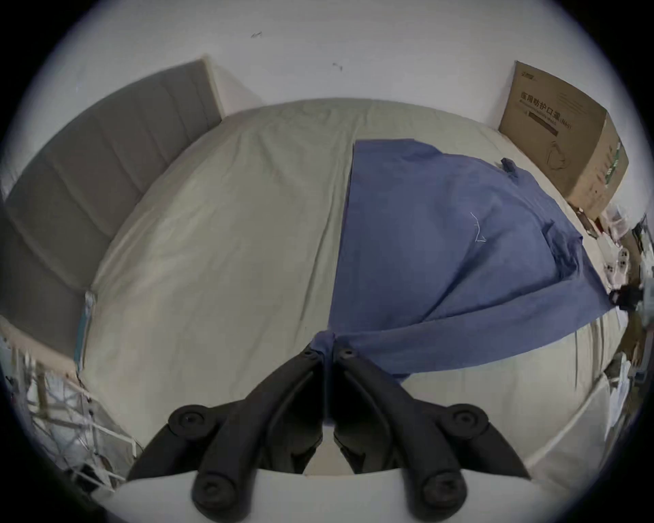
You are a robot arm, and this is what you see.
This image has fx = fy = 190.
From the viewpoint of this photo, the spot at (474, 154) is 36.7 cm away.
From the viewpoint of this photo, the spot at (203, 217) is 26.4 cm away.
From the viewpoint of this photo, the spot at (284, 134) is 41.1 cm away.
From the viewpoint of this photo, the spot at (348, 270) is 20.0 cm away.
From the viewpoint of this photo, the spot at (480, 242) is 20.8 cm away.
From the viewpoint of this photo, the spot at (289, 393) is 6.2 cm away.
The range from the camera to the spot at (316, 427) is 7.5 cm.
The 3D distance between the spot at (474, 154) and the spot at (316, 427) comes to 62.1 cm.
